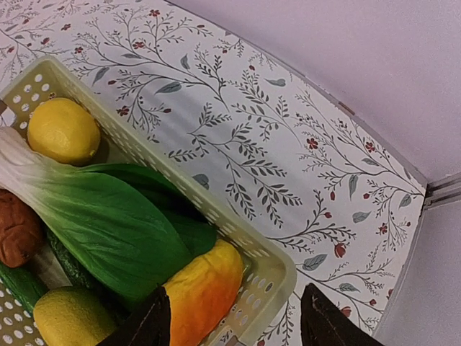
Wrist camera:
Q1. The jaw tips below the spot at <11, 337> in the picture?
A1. No.

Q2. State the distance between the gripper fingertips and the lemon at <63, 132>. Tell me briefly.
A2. The lemon at <63, 132> is 18.9 centimetres away.

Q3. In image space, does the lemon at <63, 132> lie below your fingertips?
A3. No.

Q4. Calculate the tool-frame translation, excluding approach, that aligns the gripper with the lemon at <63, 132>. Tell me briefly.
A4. Move the gripper 14.6 centimetres left and 4.2 centimetres up.

